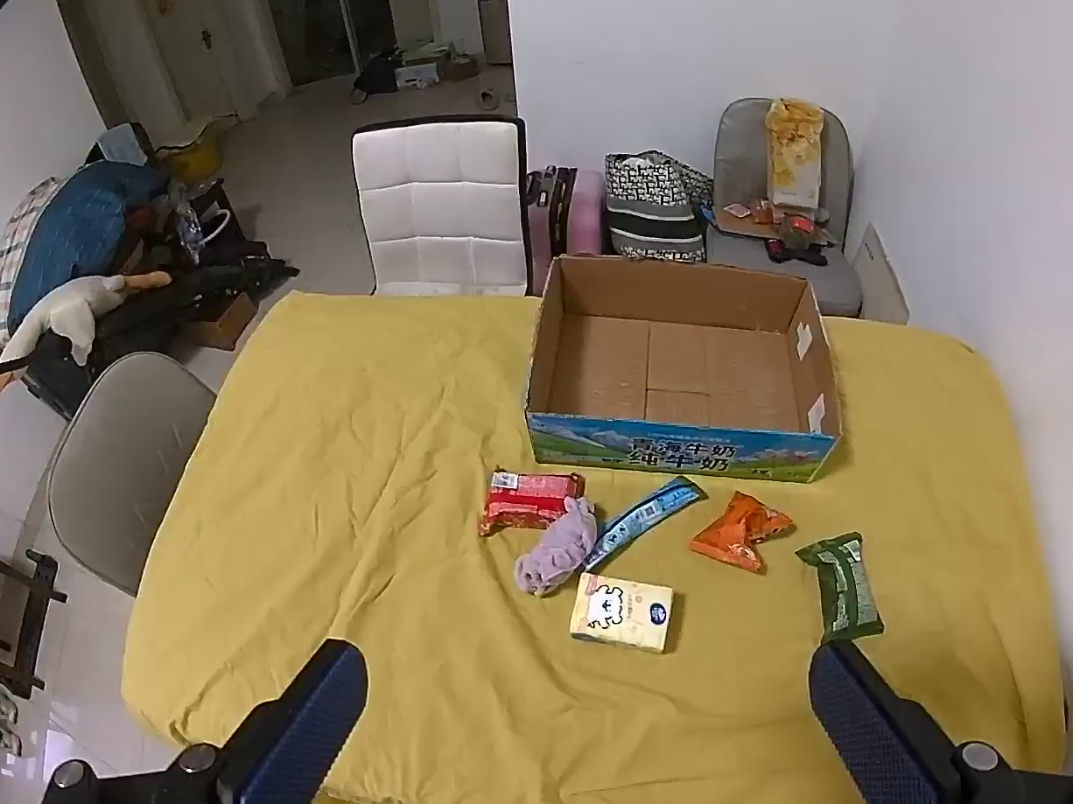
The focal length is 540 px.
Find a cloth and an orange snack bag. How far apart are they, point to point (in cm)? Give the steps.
Cloth: at (327, 499), depth ~ 57.6 cm
Orange snack bag: at (746, 523), depth ~ 55.0 cm
Difference in the image plane ~ 47.2 cm
Depth difference = 57.6 - 55.0 = 2.6 cm
Straight-line distance = sqrt(difference in the image plane**2 + depth difference**2) = sqrt(47.2**2 + 2.6**2) = 47.3 cm
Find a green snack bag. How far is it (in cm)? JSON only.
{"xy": [843, 586], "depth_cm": 51.3}
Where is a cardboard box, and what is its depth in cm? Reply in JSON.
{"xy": [658, 365], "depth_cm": 66.4}
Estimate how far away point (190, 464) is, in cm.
59.2
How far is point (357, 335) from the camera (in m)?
0.703
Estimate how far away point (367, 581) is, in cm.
53.1
